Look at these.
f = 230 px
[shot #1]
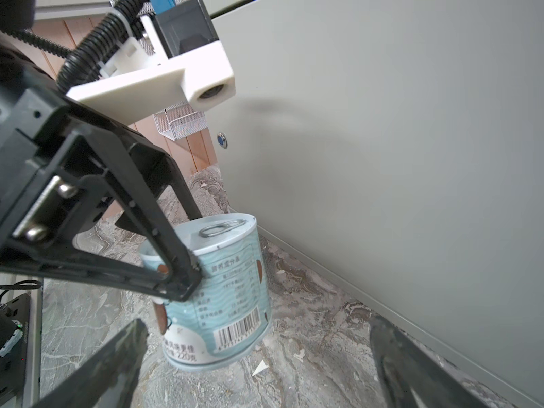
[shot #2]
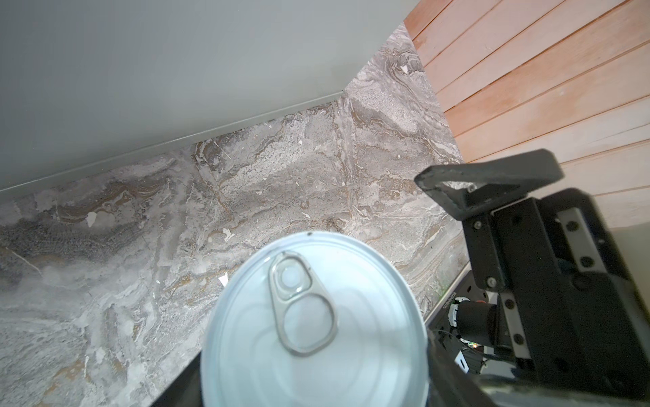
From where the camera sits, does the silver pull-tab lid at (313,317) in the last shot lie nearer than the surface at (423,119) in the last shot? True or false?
true
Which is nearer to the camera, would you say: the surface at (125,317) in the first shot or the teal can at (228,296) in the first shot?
the teal can at (228,296) in the first shot
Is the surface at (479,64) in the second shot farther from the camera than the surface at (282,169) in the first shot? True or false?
true
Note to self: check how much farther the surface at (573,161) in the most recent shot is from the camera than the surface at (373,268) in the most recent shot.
37.0 cm
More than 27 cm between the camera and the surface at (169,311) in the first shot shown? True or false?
false
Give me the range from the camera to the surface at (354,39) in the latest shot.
23.2 cm
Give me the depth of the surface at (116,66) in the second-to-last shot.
12.0 cm
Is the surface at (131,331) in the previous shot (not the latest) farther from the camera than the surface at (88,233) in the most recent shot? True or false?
false
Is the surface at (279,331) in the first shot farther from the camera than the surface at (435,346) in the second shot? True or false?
true
